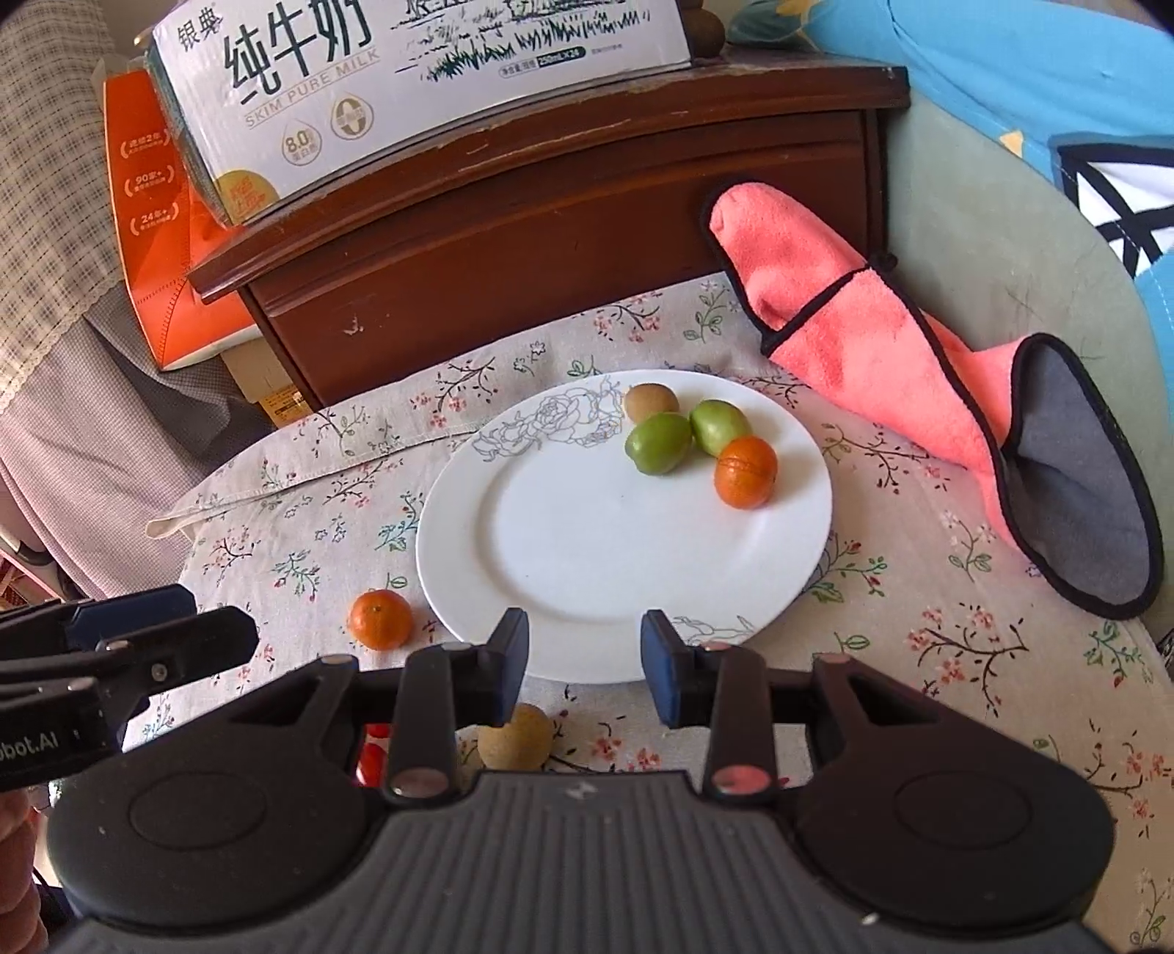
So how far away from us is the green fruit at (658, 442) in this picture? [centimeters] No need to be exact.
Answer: 27 centimeters
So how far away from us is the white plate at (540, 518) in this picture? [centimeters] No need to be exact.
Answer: 28 centimeters
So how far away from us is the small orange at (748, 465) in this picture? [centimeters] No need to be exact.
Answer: 23 centimeters
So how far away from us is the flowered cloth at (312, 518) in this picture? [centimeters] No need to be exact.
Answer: 34 centimeters
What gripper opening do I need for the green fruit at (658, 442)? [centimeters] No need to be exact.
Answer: 3 centimeters
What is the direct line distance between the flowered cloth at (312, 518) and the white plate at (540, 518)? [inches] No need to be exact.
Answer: 7 inches
